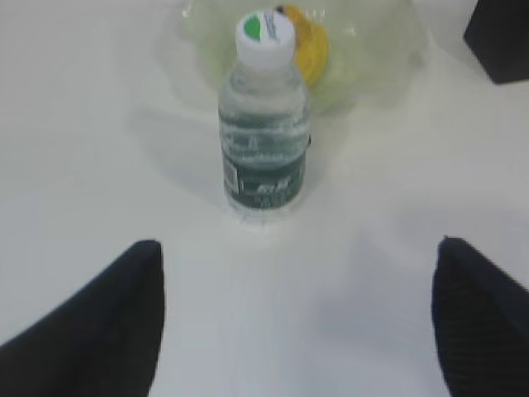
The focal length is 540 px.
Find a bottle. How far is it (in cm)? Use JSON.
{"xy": [263, 97], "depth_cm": 31.1}
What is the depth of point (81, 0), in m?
0.57
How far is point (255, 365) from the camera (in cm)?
35.2
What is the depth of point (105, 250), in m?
0.40
